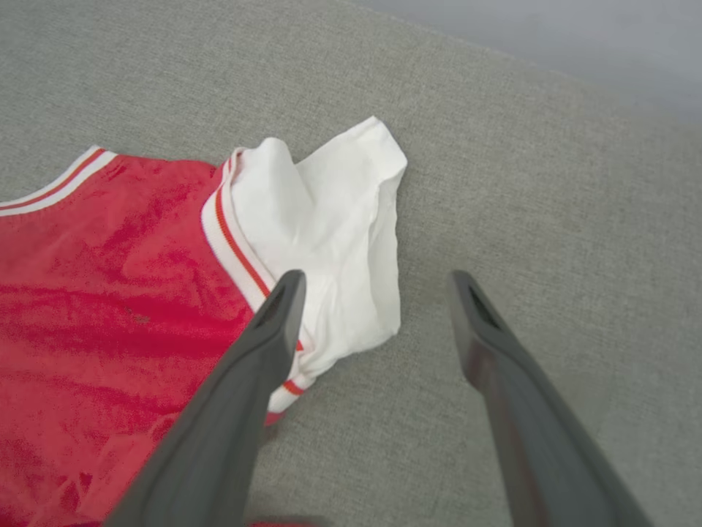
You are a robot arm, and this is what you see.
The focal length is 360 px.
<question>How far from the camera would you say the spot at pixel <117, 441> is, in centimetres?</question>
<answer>16.7 centimetres.</answer>
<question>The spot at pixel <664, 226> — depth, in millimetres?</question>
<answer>189 millimetres.</answer>
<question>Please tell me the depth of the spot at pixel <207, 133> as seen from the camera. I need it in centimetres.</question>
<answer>20.7 centimetres.</answer>
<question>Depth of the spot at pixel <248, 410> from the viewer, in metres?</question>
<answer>0.069 metres.</answer>
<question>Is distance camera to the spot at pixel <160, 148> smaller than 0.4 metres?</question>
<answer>Yes.</answer>
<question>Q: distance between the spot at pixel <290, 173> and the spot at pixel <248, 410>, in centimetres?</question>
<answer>12.3 centimetres.</answer>
